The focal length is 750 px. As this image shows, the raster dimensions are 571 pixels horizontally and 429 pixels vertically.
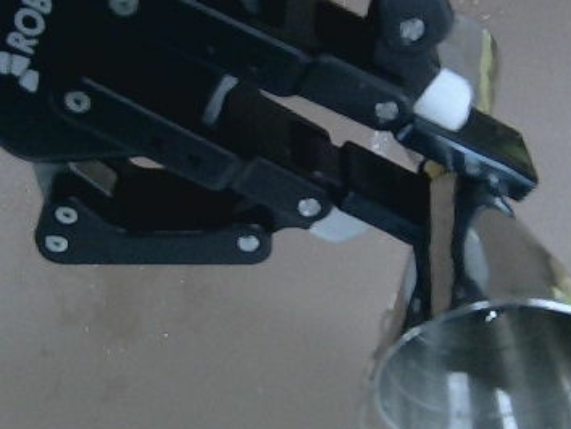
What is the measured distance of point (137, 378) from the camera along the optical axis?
45.8 centimetres

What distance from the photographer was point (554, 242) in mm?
387

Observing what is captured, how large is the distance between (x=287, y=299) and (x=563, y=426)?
274 mm

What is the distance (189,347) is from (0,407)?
0.14 m

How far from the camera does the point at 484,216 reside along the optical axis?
0.523 ft

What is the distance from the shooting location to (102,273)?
0.43 meters

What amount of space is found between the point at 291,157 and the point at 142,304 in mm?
290

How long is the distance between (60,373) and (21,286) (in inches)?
2.45

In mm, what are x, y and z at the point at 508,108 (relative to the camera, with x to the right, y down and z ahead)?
(109, -52, 364)

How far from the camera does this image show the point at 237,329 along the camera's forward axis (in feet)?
1.43

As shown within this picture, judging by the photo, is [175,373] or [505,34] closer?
[505,34]

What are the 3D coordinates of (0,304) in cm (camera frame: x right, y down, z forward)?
(-17.2, 5.4, 45.1)

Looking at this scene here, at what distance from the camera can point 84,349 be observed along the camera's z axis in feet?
1.50

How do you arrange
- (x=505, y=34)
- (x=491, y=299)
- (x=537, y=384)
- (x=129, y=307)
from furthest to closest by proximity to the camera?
(x=129, y=307) > (x=505, y=34) > (x=537, y=384) > (x=491, y=299)

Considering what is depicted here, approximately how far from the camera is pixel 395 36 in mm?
146

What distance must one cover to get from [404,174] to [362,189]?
0.02 m

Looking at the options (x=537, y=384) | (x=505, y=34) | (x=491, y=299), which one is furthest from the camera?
(x=505, y=34)

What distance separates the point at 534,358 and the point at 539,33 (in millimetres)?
230

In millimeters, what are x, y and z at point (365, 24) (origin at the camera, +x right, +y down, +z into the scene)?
(17, -41, 161)

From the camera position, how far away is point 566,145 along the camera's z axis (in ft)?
1.20

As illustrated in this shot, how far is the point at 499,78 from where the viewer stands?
360mm

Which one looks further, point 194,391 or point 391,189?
point 194,391

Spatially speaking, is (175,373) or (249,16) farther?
(175,373)
